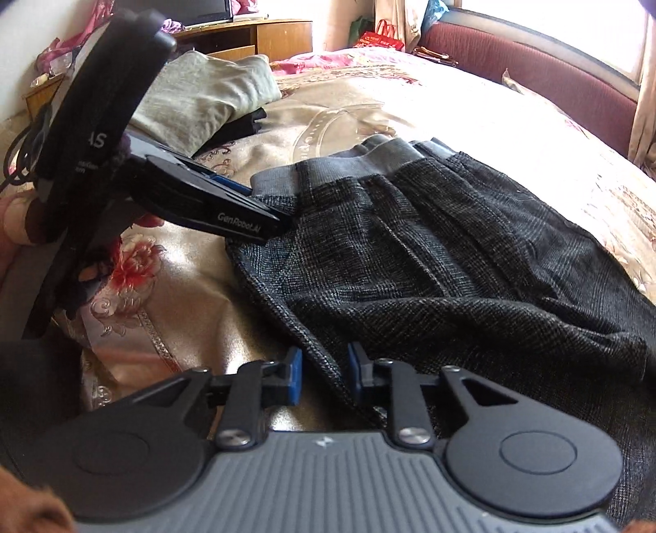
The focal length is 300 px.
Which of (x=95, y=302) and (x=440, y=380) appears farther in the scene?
(x=95, y=302)

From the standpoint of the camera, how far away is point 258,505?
0.038 metres

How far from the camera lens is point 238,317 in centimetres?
17.8

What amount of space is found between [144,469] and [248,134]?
382 millimetres

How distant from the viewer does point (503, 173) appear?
1.039 ft

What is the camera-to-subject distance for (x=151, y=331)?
0.170 meters

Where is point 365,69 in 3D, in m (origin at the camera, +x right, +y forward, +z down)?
(0.119, 0.714, -0.577)

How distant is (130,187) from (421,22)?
240.6 cm

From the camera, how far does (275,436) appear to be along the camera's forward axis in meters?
0.057

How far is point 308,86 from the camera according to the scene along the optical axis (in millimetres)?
486

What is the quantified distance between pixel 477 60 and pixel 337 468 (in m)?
2.275

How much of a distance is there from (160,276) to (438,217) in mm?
213

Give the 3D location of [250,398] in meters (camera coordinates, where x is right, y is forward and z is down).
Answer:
(-0.018, 0.071, 0.031)

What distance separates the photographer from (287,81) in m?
0.610

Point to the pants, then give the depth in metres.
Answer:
(431, 267), 0.197 metres

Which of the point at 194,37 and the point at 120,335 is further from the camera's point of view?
the point at 194,37

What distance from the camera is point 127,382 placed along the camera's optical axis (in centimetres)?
14.6

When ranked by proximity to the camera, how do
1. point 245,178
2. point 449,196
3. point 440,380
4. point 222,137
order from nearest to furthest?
point 440,380 < point 449,196 < point 245,178 < point 222,137
